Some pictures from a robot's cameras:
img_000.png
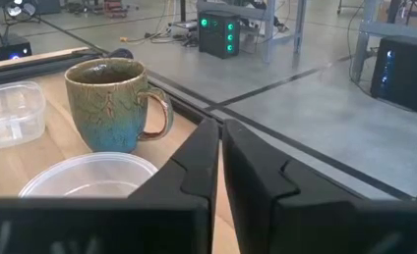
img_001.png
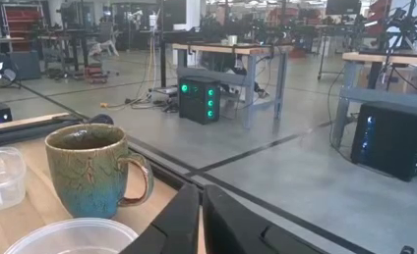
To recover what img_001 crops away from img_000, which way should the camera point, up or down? down
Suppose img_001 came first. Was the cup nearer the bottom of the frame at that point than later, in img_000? yes
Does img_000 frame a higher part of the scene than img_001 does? no
